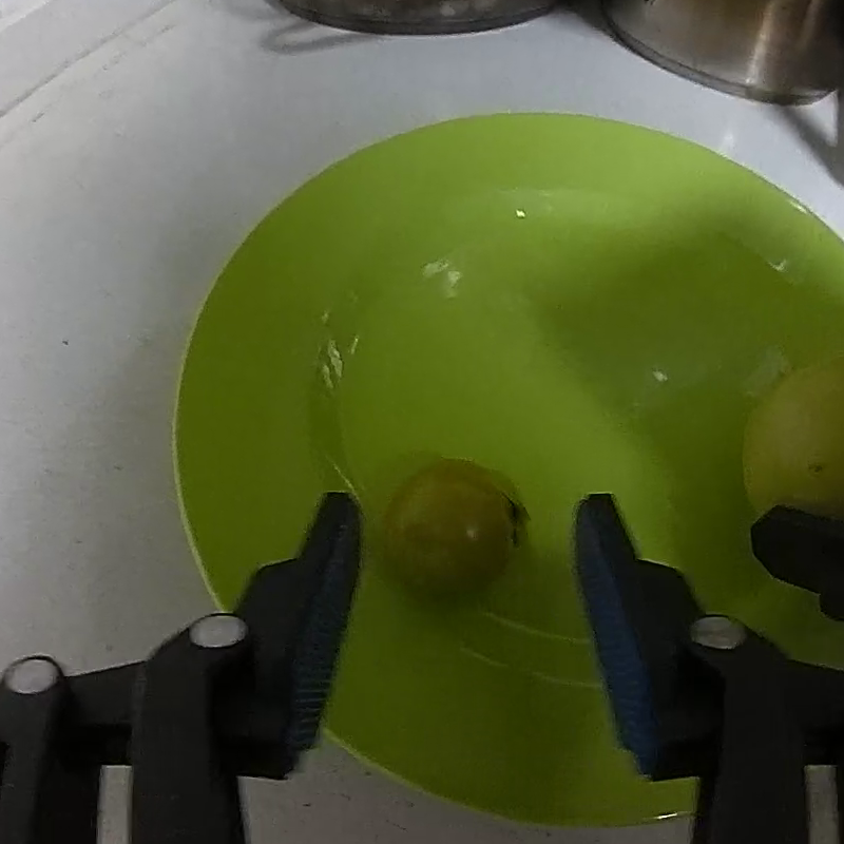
Prompt: For the small green fruit and the green plate, which is farther from the camera? Answer in JSON.
Response: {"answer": "green plate"}

Prompt: So how far is the green plate seen at (476,222) from the small green fruit seen at (449,524) in mm? Roughly is fine. Answer in JSON.
Response: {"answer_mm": 113}

Prompt: Find the true width of the small green fruit. Use mm. Roughly is fine. Answer in JSON.
Response: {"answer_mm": 29}

